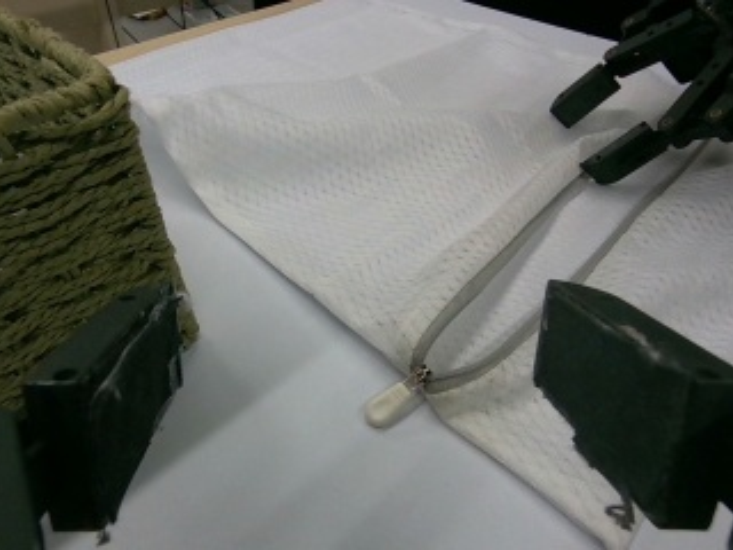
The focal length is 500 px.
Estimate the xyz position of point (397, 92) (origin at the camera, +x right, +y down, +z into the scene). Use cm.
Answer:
(2.4, -14.5, 39.9)

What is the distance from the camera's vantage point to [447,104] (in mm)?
393

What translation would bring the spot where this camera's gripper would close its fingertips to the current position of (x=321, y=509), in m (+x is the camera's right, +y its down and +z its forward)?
(-0.015, 0.075, 0.060)

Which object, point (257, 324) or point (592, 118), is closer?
point (257, 324)

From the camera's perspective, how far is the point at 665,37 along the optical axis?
31.4 centimetres

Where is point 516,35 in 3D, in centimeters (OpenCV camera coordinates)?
(14.5, -23.4, 50.0)

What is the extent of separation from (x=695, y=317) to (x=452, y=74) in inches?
10.89

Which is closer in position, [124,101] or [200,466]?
[124,101]

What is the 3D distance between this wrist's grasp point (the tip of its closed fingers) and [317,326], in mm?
121

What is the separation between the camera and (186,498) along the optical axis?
0.17 metres

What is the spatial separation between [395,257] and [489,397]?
0.09 m

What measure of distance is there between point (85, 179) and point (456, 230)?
197 mm

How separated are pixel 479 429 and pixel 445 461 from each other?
2.0cm

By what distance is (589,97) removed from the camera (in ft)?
1.17

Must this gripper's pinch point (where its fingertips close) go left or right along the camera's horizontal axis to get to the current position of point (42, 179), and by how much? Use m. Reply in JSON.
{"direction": "left", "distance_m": 0.087}

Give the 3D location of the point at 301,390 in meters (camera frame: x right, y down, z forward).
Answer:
(-0.028, 0.048, 0.207)

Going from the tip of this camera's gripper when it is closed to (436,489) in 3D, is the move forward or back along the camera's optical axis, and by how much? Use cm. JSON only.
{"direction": "forward", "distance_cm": 6.8}

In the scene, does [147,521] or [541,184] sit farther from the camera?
[541,184]

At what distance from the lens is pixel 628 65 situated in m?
0.34

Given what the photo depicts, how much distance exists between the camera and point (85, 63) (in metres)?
0.13

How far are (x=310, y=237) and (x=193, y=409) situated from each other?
114 mm

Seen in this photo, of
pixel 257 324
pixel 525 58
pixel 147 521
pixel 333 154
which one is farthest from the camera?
pixel 525 58

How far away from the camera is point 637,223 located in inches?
11.74

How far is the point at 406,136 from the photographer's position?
0.32 m

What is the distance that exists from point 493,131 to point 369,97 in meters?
0.10

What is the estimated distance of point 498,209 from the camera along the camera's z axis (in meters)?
0.30

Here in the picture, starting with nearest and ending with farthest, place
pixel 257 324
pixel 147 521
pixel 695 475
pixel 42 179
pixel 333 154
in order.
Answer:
pixel 695 475 < pixel 42 179 < pixel 147 521 < pixel 257 324 < pixel 333 154
